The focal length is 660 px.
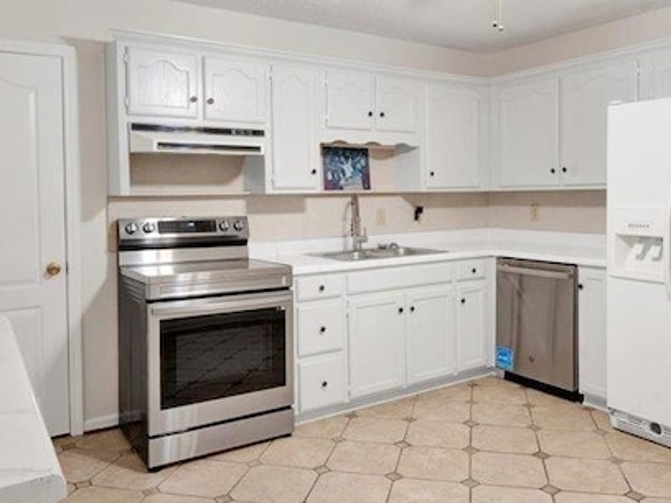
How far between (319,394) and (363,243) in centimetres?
119

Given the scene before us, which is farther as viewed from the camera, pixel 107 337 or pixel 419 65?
pixel 419 65

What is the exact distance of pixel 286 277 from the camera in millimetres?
3462

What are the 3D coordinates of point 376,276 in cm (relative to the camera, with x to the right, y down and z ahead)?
(24, 14, 388)

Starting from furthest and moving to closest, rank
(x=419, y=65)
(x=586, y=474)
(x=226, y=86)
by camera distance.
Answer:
(x=419, y=65) → (x=226, y=86) → (x=586, y=474)

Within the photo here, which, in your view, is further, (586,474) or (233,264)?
(233,264)

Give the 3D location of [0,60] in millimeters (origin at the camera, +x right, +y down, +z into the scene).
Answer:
(-1624, -931, 3313)

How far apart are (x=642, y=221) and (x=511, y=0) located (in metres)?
1.44

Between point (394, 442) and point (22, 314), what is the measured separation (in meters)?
1.99

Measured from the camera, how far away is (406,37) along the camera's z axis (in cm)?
450

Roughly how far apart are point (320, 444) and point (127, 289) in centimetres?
127

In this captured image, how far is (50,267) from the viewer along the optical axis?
347 centimetres

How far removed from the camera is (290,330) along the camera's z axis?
11.5ft

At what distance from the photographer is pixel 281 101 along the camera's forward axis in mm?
3828

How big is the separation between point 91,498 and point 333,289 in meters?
1.57

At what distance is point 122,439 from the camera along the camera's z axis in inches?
139

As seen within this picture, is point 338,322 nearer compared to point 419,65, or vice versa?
point 338,322

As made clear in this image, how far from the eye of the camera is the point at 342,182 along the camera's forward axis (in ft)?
14.5

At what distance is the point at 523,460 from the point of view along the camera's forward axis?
3109 millimetres

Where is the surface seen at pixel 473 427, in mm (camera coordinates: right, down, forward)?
(751, 954, 3562)

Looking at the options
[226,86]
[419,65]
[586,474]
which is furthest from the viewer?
[419,65]

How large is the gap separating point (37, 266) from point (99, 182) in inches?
20.9

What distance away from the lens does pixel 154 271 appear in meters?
3.35
